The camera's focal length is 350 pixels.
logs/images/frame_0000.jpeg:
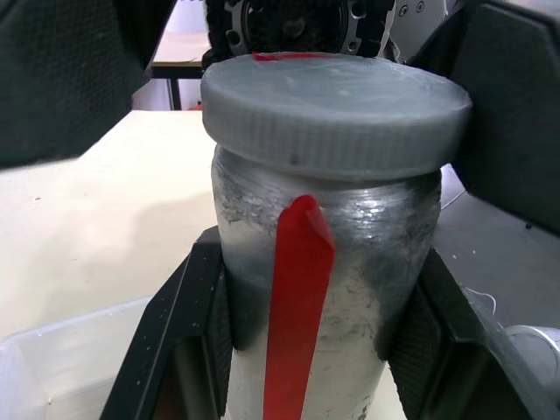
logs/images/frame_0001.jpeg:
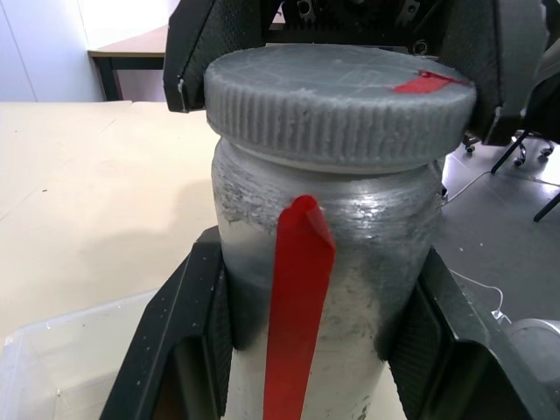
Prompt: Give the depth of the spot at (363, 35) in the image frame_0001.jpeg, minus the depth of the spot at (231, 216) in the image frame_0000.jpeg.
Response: 4.8 centimeters.

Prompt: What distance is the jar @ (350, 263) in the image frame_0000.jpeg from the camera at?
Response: Roughly 5.8 centimeters.

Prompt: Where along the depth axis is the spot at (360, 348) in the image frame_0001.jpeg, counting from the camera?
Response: Roughly 6.9 centimeters.

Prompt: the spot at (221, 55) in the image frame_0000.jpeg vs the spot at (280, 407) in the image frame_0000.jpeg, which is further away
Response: The spot at (221, 55) in the image frame_0000.jpeg.

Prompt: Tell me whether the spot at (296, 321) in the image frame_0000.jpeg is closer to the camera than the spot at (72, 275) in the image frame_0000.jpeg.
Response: Yes.

